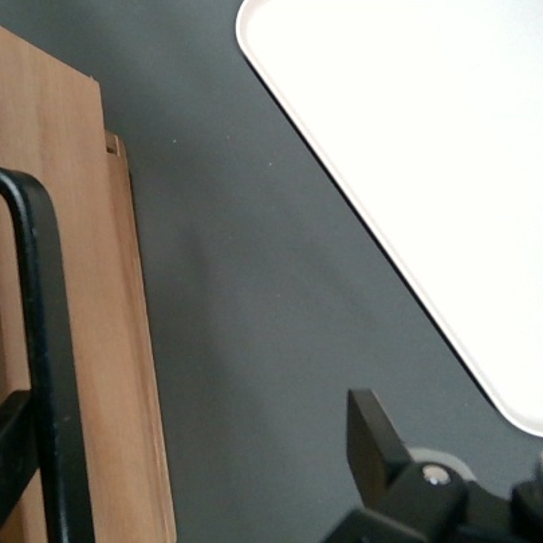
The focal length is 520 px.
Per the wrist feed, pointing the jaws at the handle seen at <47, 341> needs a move up.
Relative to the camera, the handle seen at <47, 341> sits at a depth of 137 mm.
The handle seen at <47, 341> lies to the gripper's left.
